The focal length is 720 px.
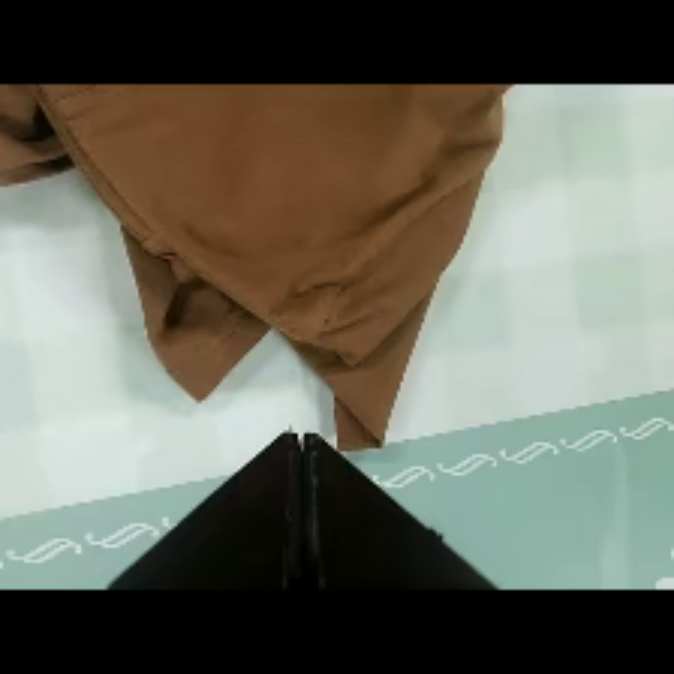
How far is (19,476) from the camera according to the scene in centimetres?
33.0

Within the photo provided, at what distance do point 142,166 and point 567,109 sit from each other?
219mm

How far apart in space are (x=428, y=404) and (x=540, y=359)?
2.56 inches

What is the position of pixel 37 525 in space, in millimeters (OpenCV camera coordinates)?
(-127, 81, 332)

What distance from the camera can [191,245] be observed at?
1.072 ft

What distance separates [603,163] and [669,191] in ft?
0.14

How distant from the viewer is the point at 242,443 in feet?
1.15

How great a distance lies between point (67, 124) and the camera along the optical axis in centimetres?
30.7

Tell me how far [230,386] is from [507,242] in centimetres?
15.9

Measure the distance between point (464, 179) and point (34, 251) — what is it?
205 mm

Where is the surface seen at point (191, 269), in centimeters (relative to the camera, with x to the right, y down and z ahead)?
(-5.7, -3.7, 33.4)

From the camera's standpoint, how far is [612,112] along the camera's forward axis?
1.247 feet

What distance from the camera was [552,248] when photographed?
14.84 inches

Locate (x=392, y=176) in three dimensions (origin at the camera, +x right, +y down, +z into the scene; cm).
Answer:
(3.8, -8.3, 34.8)

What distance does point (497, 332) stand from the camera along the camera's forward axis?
37.3cm

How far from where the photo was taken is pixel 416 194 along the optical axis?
0.35 meters

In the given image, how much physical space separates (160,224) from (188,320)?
4.6 centimetres

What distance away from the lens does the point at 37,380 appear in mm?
329
